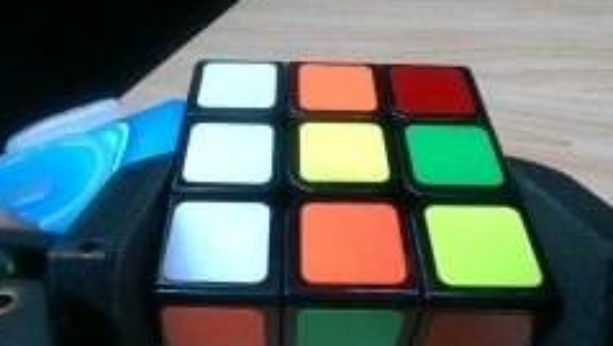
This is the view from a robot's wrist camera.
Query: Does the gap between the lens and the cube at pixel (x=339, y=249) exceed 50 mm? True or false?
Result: True.
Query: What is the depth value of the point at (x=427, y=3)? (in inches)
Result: Close to 18.8 in.
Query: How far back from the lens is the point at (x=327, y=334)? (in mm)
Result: Estimated at 74 mm.
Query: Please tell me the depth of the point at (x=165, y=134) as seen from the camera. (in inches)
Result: Close to 13.0 in.
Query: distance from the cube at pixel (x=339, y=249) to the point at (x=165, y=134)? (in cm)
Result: I get 27.6 cm.
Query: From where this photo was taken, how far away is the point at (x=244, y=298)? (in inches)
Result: It's 2.6 in away.
